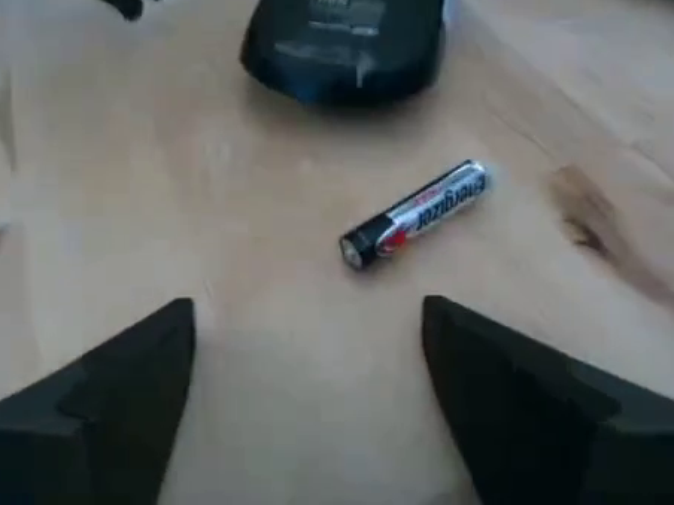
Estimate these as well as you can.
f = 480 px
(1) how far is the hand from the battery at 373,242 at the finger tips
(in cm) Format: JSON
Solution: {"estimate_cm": 2.4}
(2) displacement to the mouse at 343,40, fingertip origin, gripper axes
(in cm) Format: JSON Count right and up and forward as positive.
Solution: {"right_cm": 1.0, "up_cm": 6.0, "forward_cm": 5.2}
